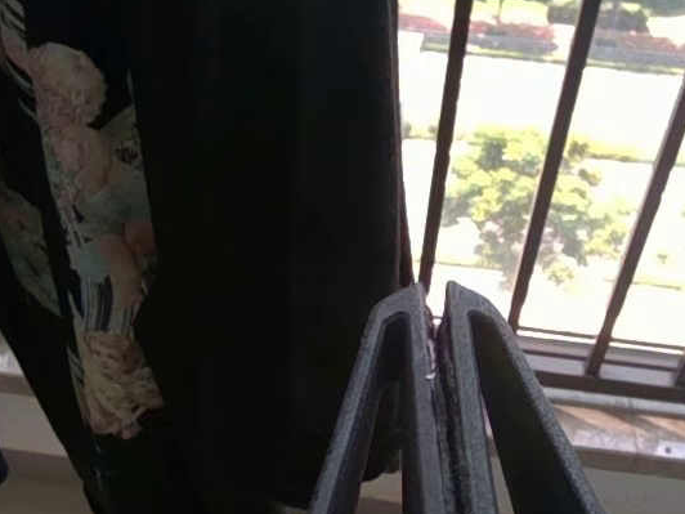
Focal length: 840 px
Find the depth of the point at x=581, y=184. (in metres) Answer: Roughly 1.023 m.
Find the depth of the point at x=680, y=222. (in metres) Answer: Roughly 1.039 m.
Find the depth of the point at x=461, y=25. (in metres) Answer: Roughly 0.895 m.
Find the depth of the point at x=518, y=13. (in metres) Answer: Roughly 0.898 m.
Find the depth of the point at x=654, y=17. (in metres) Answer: Roughly 0.882 m.
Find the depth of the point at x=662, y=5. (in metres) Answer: Roughly 0.874 m.
